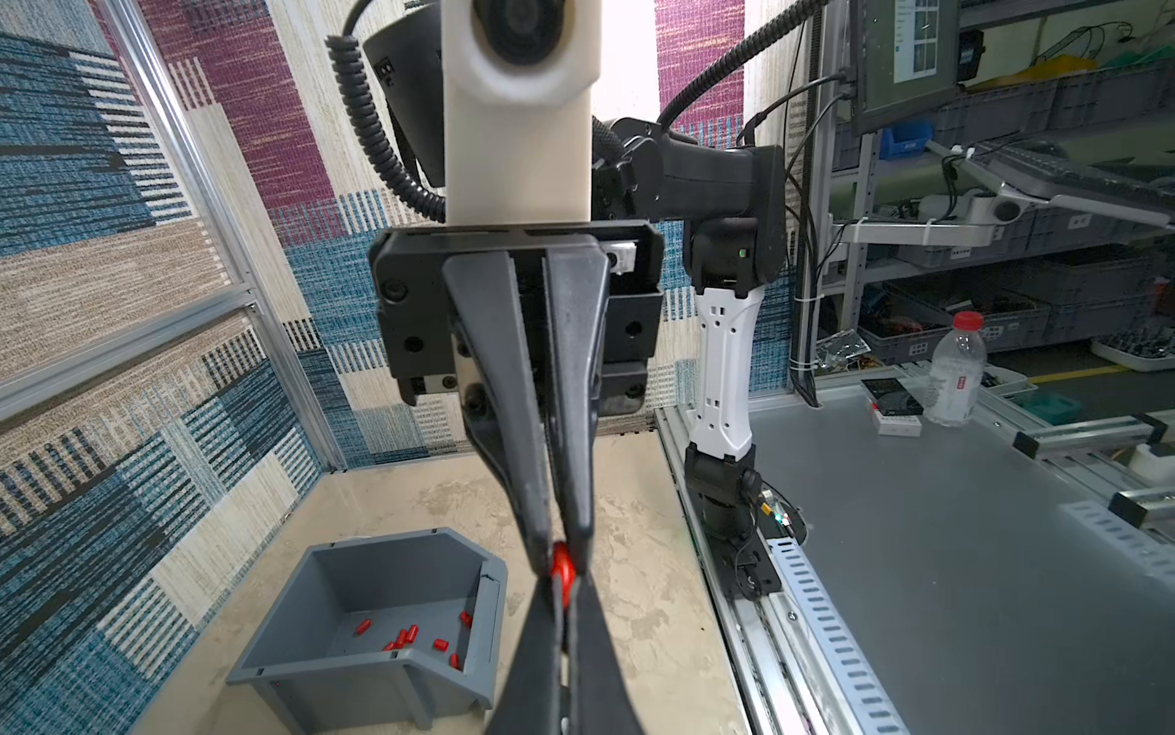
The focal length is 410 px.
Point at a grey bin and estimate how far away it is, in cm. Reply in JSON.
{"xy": [395, 574], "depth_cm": 55.0}
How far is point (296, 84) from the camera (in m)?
0.64
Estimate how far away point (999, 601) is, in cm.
44.7
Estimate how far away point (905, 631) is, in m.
0.44
